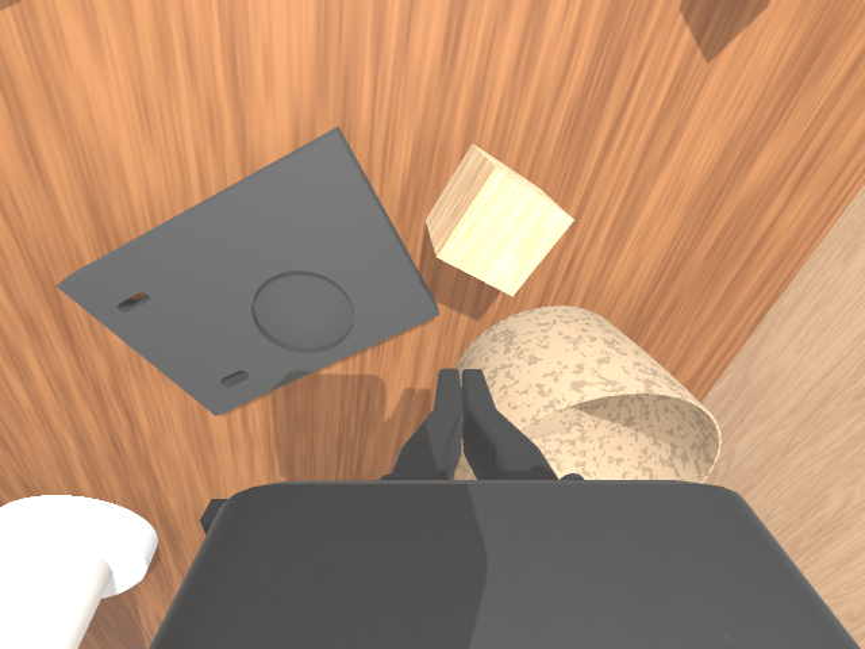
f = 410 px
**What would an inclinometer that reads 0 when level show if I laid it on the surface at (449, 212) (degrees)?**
90 deg.

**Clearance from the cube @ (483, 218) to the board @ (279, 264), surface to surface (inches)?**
0.5 inches.

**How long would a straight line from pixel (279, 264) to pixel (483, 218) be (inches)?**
3.2 inches.

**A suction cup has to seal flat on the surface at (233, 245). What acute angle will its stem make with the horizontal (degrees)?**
90 deg.

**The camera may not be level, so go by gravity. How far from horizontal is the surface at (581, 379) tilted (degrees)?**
86 deg.

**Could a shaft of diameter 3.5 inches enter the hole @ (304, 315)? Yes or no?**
No.

